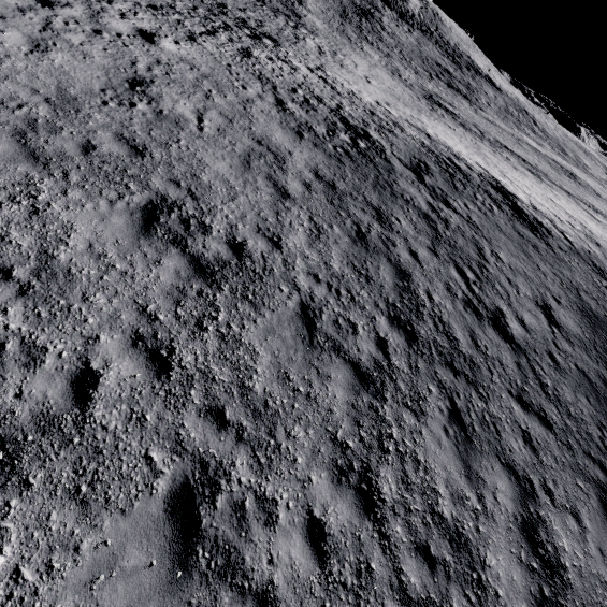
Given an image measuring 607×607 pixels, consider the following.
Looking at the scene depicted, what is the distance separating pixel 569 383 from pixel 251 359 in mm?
9504

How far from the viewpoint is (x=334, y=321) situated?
26.0 feet

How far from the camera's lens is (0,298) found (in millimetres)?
5473

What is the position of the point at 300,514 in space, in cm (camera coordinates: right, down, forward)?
(-4, 325, 535)

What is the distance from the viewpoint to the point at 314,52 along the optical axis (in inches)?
1092

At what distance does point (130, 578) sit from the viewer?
4.26 metres

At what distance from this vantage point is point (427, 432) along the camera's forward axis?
7.10 metres

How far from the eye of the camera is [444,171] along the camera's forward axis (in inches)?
683

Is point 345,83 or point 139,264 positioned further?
point 345,83

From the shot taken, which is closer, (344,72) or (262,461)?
(262,461)

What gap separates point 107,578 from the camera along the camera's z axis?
4.18 meters

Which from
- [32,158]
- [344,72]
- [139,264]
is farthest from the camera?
[344,72]

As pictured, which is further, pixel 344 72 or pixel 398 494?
pixel 344 72

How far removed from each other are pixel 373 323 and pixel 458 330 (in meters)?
2.83

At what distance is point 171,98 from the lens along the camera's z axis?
435 inches

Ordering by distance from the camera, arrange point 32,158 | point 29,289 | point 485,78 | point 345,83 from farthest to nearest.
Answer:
point 485,78 → point 345,83 → point 32,158 → point 29,289

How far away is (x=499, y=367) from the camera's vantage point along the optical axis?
9.12 m

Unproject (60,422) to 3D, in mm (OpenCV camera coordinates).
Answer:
(-3301, 1625, 4871)

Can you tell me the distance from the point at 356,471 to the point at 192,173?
8.00m

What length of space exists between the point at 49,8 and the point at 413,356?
16.1 m

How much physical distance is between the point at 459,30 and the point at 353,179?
90151mm

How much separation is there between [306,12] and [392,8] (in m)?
32.1

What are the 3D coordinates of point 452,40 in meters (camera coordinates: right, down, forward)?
(30.16, -53.02, 67.32)
